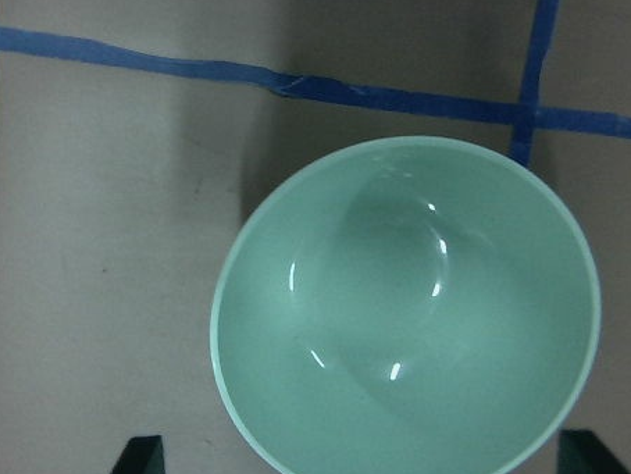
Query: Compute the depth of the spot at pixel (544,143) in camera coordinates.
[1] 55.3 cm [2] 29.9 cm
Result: 2
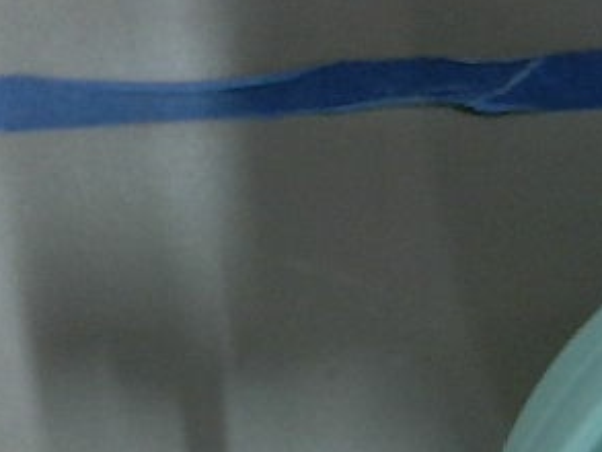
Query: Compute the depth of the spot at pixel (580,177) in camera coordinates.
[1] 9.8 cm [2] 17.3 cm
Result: 2
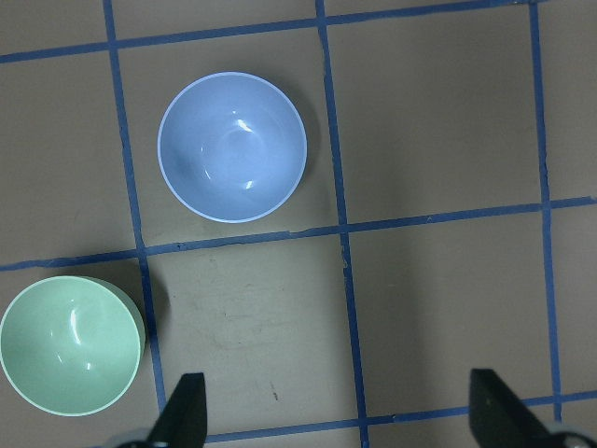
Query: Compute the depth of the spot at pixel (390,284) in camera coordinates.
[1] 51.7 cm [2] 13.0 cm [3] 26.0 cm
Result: 1
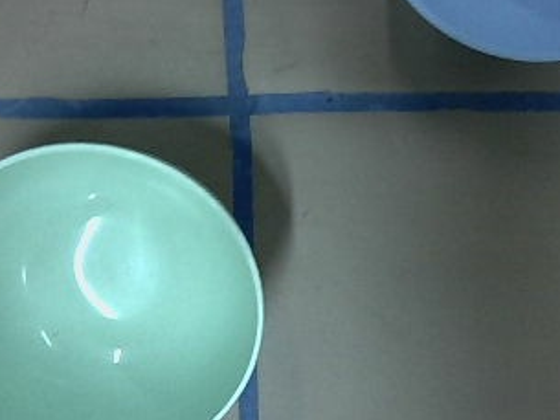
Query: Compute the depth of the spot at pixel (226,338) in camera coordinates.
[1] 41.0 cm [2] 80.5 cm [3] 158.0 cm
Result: 1
